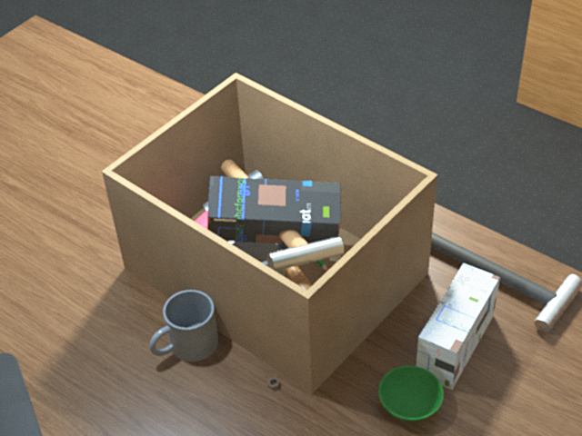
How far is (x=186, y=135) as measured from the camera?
1632 mm

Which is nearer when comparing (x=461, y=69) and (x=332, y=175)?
(x=332, y=175)

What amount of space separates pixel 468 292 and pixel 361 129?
1.842 meters

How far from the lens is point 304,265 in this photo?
1.664m

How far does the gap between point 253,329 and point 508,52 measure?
233.7 centimetres

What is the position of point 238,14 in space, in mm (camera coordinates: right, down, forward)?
(-195, -760, 3776)

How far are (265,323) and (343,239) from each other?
29.7 cm

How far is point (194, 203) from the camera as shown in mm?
1737

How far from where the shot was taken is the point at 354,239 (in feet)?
5.579

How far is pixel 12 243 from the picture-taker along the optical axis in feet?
5.667

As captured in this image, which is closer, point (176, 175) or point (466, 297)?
point (466, 297)

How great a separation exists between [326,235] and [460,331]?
0.789 ft

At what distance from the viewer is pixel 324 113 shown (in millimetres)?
3360

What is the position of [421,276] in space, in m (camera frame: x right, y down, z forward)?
(0.210, 0.094, 1.628)

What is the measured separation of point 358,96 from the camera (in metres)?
3.412

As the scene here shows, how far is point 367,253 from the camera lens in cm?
142.1

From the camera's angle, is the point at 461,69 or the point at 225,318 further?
the point at 461,69
